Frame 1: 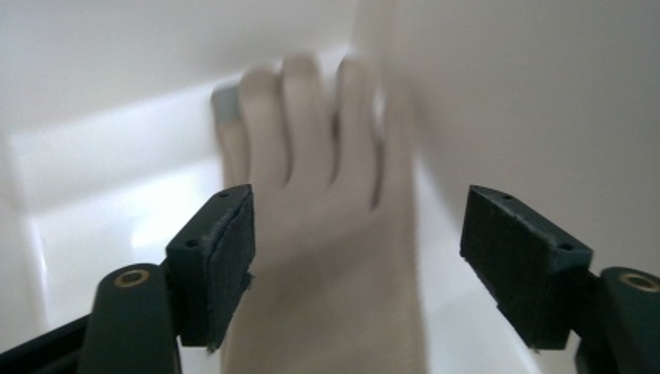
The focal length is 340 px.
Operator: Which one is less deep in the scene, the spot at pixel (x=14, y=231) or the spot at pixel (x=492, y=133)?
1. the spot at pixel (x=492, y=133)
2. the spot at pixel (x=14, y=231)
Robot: 2. the spot at pixel (x=14, y=231)
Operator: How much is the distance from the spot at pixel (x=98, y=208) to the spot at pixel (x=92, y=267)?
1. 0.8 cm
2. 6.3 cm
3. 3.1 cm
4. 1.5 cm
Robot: 3. 3.1 cm
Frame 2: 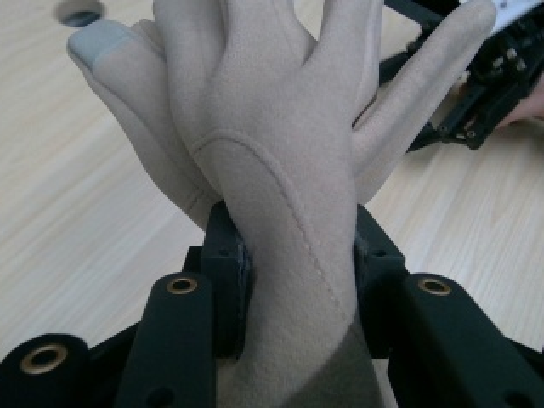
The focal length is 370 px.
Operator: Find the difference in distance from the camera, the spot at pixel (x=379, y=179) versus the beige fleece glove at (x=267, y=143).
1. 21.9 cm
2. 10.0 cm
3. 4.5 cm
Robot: 3. 4.5 cm
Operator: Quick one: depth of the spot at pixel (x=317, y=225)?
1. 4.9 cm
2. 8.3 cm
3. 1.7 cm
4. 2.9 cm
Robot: 2. 8.3 cm
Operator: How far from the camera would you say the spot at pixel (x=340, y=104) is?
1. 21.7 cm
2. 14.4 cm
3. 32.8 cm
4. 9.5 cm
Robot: 4. 9.5 cm
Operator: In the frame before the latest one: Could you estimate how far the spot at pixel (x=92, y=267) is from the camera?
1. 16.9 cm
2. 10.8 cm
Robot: 1. 16.9 cm
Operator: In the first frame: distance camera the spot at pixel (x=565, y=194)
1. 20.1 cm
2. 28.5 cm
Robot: 1. 20.1 cm
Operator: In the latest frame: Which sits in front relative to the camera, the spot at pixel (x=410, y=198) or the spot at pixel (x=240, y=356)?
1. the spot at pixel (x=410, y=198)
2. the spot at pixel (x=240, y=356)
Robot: 2. the spot at pixel (x=240, y=356)
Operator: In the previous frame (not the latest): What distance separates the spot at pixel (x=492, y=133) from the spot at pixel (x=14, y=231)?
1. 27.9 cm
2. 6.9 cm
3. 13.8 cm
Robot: 1. 27.9 cm
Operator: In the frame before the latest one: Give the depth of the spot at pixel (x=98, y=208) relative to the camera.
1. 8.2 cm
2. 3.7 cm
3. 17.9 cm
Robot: 3. 17.9 cm
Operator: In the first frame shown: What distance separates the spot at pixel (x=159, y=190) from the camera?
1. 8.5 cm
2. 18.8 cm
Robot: 2. 18.8 cm
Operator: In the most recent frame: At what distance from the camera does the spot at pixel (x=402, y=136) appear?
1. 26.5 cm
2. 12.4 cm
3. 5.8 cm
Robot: 2. 12.4 cm
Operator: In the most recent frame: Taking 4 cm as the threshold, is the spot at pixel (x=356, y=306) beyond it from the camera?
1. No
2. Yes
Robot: 2. Yes
